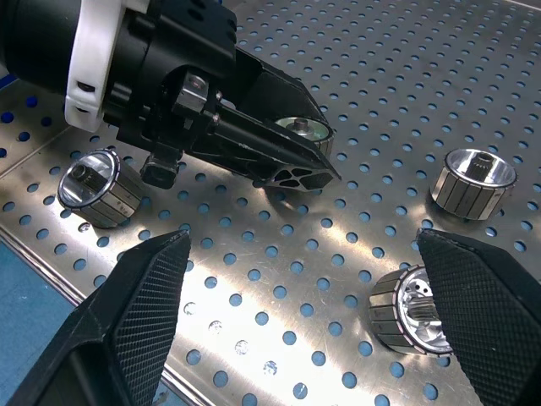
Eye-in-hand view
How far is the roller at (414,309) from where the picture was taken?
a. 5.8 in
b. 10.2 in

a.

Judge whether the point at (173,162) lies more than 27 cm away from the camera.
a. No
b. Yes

a.

